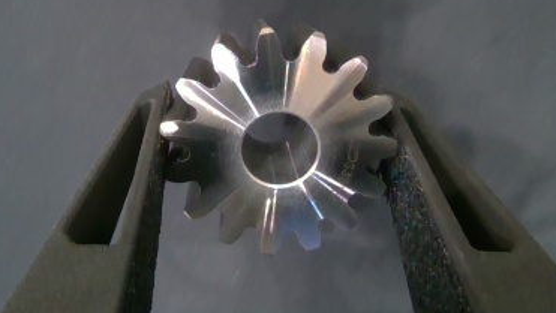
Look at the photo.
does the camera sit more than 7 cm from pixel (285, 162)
Yes

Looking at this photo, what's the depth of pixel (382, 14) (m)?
It's roughly 0.156 m from the lens.

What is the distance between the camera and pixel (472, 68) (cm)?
It's 16.2 cm away.

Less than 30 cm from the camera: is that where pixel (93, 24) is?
Yes

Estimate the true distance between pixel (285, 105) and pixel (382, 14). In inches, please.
Estimated: 2.8 in.

